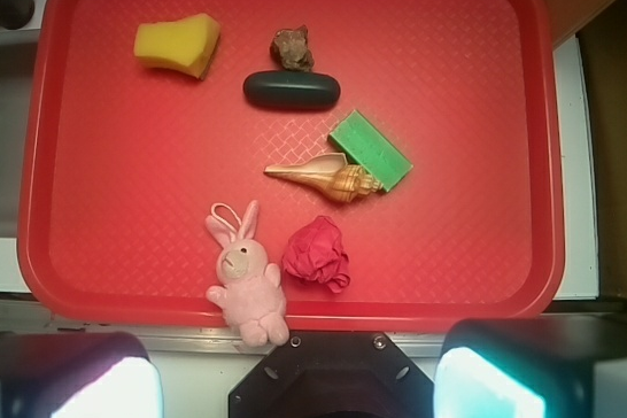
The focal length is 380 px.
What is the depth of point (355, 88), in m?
0.301
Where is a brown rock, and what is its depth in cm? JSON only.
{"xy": [294, 46], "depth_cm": 27.6}
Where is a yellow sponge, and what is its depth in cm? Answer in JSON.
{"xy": [176, 44], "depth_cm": 27.8}
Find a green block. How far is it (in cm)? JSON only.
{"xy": [370, 149], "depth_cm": 28.0}
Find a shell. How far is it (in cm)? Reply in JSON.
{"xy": [326, 179], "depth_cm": 27.2}
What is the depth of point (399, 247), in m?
0.290
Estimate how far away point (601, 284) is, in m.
0.285
